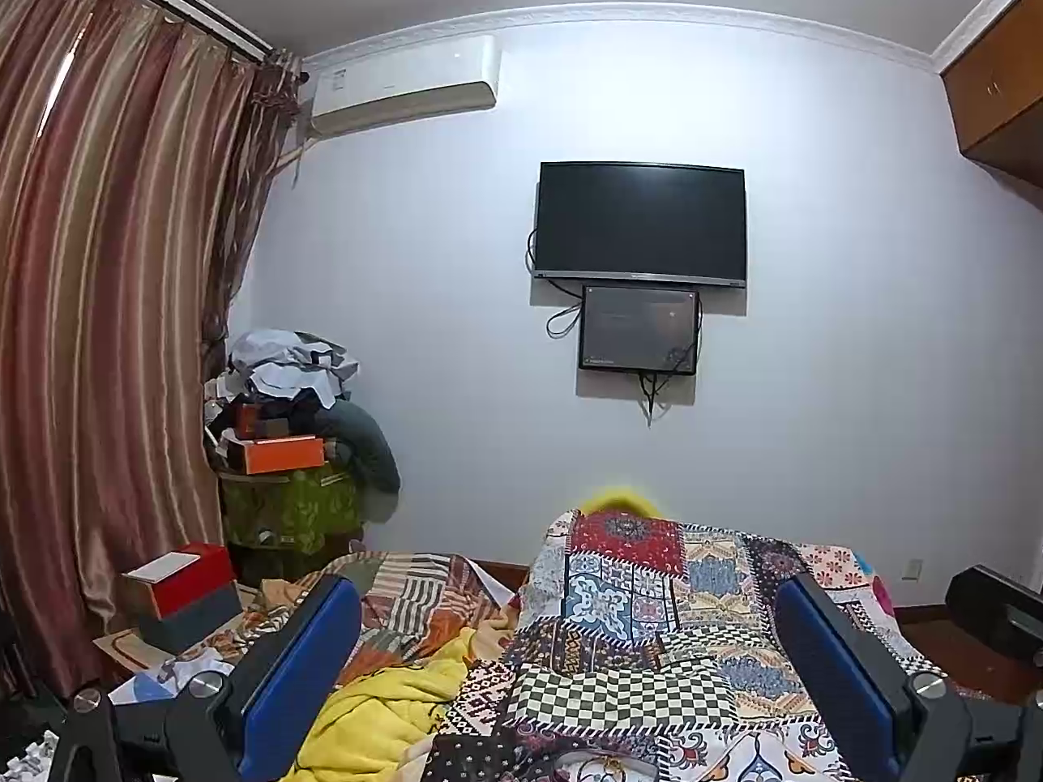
Is the smaller screen at pixel x=638, y=329 too wide for the robot's fingers, which open to 10 inches? (yes/no) -> Yes
Up or down: where is the air conditioner at pixel x=403, y=83 in the image relative to the smaller screen at pixel x=638, y=329? -> Up
The smaller screen at pixel x=638, y=329 stays put; if you carried the air conditioner at pixel x=403, y=83 there, would you move it right or left across the image? -> Right
To get the dark television at pixel x=642, y=225 to the air conditioner at pixel x=403, y=83, which way does it have to go in the frame: down or up? -> Up
